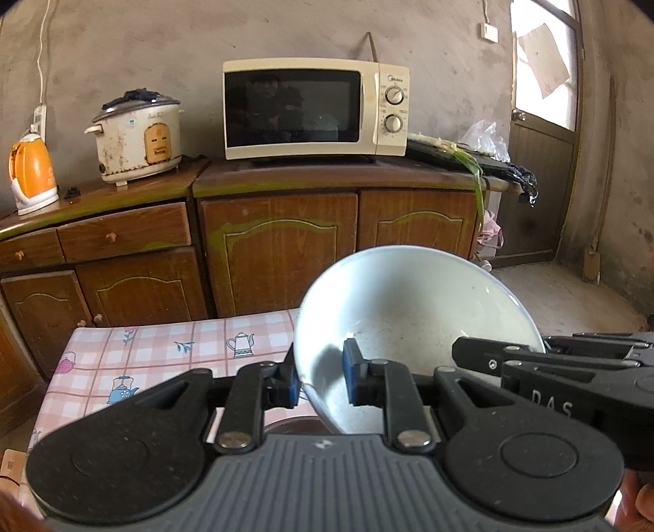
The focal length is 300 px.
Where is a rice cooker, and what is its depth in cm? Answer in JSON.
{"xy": [136, 135], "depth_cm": 62.2}
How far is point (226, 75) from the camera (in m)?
0.55
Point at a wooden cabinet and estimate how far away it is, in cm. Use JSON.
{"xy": [278, 237], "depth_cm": 70.6}
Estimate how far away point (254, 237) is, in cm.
69.3
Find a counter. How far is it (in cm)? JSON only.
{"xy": [171, 348], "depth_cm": 51.3}
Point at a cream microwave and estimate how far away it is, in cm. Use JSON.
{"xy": [314, 109], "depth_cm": 64.2}
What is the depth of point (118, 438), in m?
0.05
